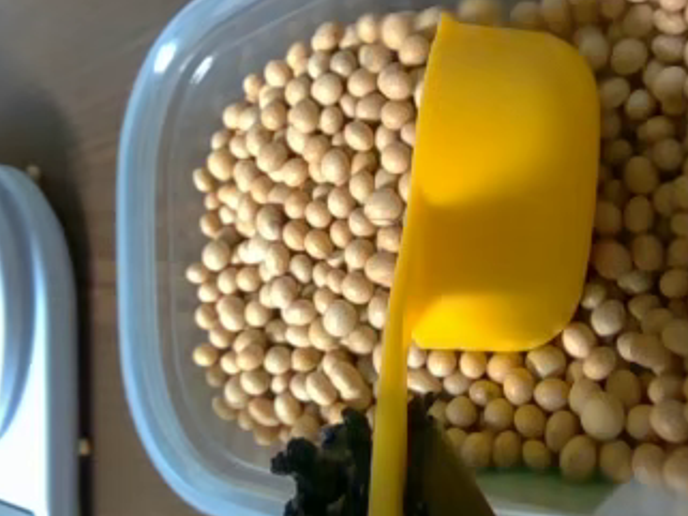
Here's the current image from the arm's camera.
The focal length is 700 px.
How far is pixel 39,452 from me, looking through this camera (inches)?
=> 12.1 inches
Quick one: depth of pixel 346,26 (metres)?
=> 0.153 metres
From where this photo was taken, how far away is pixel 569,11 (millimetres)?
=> 129 millimetres
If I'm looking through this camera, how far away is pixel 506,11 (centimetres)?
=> 13.7 centimetres
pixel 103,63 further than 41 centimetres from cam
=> No
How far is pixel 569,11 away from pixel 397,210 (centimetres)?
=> 5.1 centimetres
